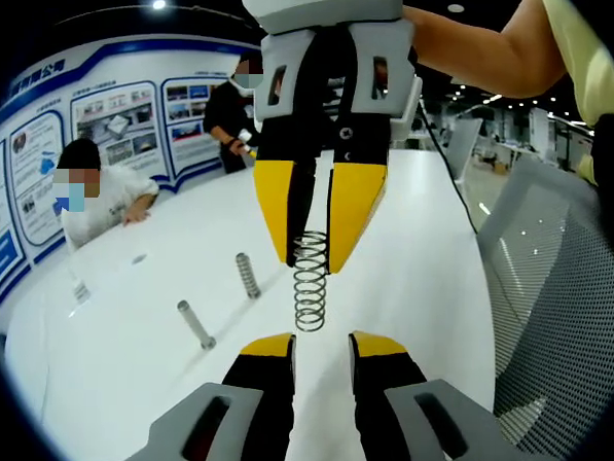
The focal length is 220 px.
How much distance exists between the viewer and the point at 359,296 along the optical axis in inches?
9.06

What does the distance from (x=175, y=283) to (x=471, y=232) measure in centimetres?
50.9

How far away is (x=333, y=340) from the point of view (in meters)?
0.183

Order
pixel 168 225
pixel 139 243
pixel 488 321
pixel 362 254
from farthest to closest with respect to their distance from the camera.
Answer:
pixel 168 225
pixel 139 243
pixel 362 254
pixel 488 321

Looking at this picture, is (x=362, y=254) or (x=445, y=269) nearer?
(x=445, y=269)

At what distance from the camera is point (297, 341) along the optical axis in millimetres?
187

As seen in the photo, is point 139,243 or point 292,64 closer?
point 292,64

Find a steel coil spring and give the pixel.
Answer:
(311, 282)

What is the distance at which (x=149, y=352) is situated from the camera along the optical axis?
0.170 meters

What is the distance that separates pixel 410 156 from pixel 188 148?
7.069ft

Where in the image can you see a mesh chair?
(561,289)

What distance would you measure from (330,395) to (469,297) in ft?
0.600

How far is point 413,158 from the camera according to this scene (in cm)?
103.5

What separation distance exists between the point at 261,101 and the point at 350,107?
0.047 m

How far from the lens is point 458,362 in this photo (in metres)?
0.127

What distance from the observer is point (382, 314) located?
0.658 ft

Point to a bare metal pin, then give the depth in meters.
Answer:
[195, 324], 0.169 meters

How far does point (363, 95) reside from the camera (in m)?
0.076

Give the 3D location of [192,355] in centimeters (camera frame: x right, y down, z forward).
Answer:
(-11.8, 12.6, 17.3)

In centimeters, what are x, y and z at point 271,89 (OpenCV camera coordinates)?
(-1.9, -7.2, 9.3)
